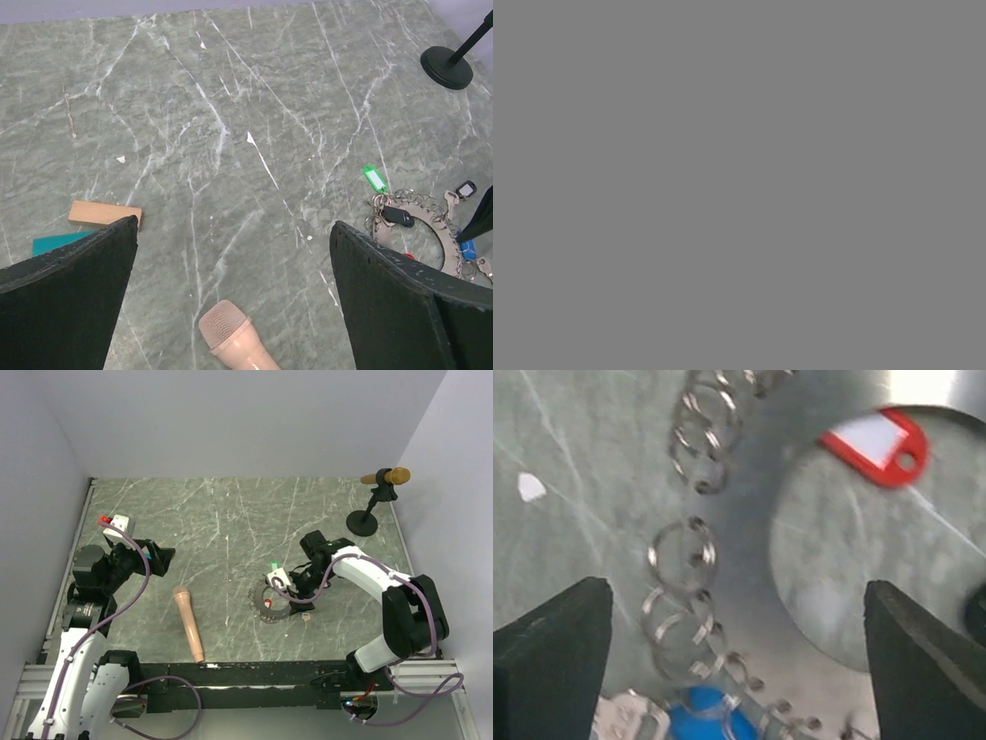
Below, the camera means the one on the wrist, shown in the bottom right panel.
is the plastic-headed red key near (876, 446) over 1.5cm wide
yes
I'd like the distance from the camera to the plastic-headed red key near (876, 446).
About 200mm.
